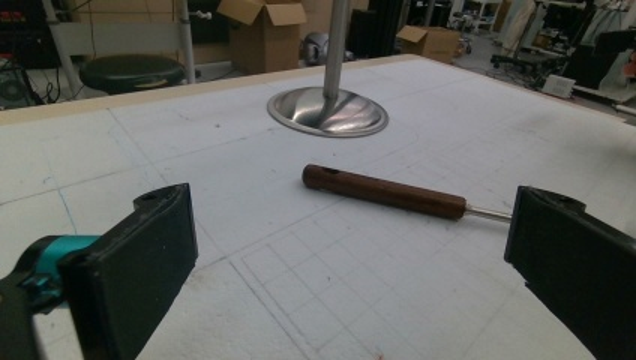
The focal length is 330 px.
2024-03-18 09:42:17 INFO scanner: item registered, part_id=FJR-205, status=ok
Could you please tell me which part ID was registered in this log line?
The registered part ID is FJR-205.
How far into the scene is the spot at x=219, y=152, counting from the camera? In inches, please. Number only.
11.7
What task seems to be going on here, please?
Possibly picking up a wooden-handled utensil
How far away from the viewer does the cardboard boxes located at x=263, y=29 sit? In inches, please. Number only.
79.4
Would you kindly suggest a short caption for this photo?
Robot gripper facing a wooden-handled tool
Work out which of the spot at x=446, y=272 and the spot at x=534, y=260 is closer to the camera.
spot at x=534, y=260
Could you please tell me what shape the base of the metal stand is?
The base of the metal stand is round, like a shallow disc.
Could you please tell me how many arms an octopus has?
An octopus has eight arms.
